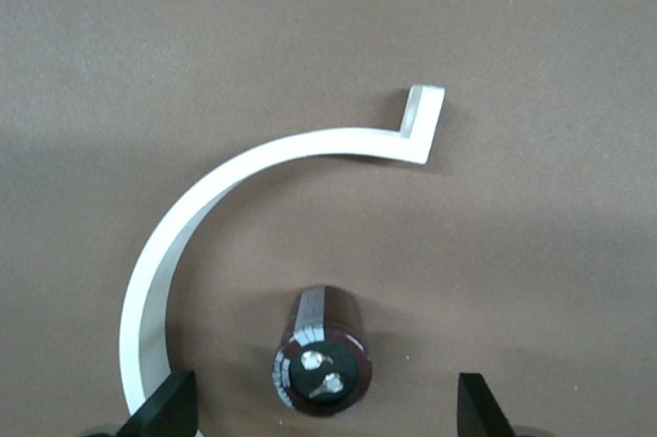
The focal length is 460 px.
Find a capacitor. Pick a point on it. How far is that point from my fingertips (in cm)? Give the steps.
Where the fingertips would meet: at (327, 401), depth ≈ 16.4 cm
Capacitor: at (321, 364), depth ≈ 13.4 cm
Ahead = object depth - fingertip depth = 13.4 - 16.4 = -3.0 cm
Right of the fingertips ≈ 0.0 cm
Down from the fingertips ≈ -2.2 cm
Distance = sqrt(ahead^2 + right^2 + down^2) = sqrt((-3.0)^2 + 0.0^2 + (-2.2)^2) = 3.7 cm
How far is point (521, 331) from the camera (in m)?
0.187
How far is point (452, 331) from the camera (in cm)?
18.5
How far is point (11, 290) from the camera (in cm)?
17.5
